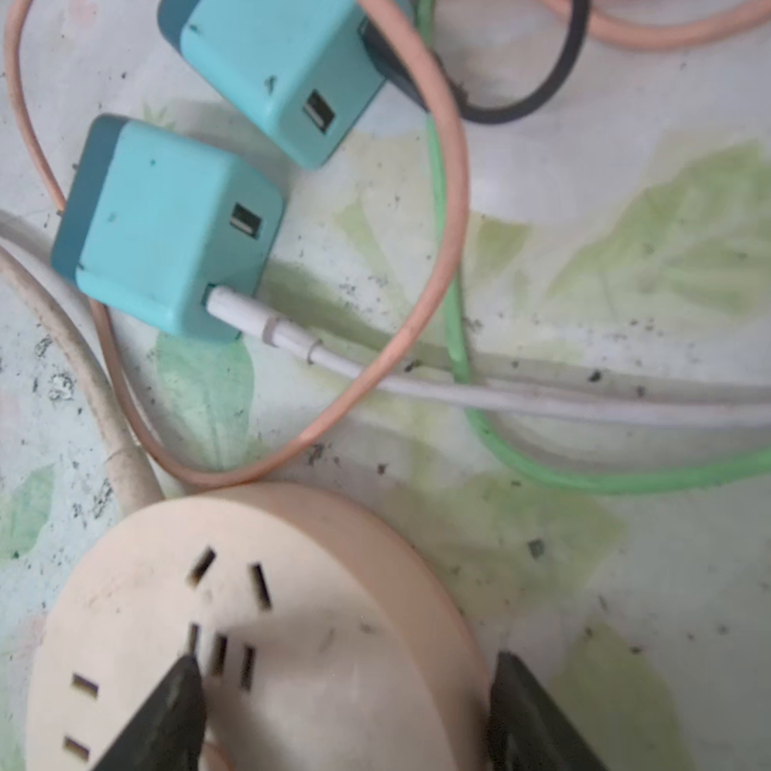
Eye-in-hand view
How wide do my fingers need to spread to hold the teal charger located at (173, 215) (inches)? 2.0 inches
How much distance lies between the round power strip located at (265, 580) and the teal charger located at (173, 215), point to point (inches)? 3.0 inches
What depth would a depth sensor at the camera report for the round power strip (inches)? 3.8 inches
